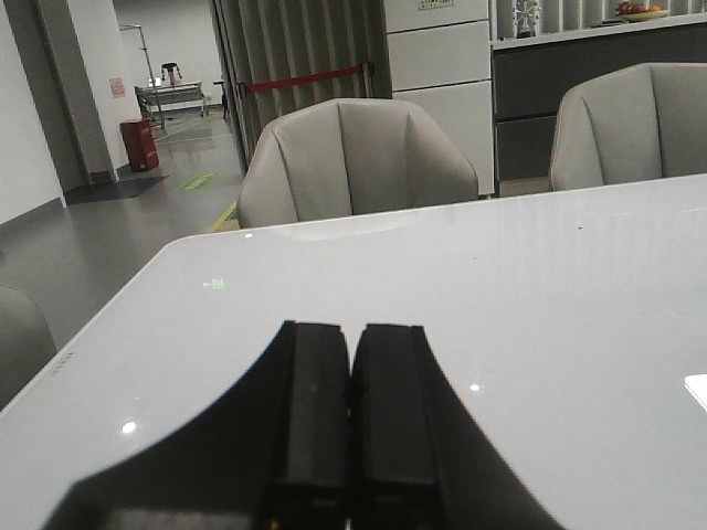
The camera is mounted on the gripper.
**Question:** When you look at this photo, can you tell me which of the two, point 8,463 or point 54,353, is positioned farther away from the camera that took it?
**Answer:** Point 54,353 is the farther one.

**Question:** When you look at this photo, can you tell me which of the two, point 655,75 or point 414,322, is positioned farther away from the camera that took it?
**Answer:** Point 655,75 is the farther one.

**Question:** When you look at this photo, can you tell me which of the two, point 689,205 or point 372,151, is positioned farther away from the camera that took it?
**Answer:** Point 372,151 is the farther one.

**Question:** what is distance between point 8,463 and point 689,205
No need to be exact.
**Answer:** Just about 0.84 m.

